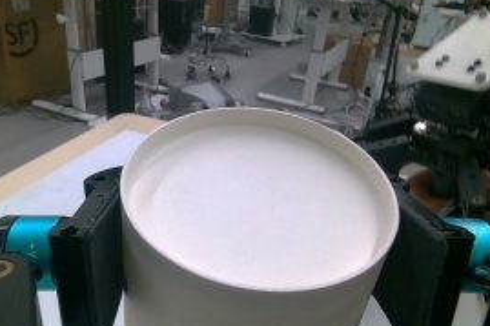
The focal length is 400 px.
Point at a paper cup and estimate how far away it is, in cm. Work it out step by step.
Location: (261, 213)
Opposite edges: (124, 258), (380, 260)
Apparent size = √((380 − 124)² + (260 − 258)²) = 256 px
Physical size ≈ 5.1 cm
Depth = focal length × physical size ÷ apparent size = 400 × 5.1 ÷ 256 = 8.0 cm
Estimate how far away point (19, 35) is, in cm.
227.7
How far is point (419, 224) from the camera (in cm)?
8.2
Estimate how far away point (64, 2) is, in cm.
203.8
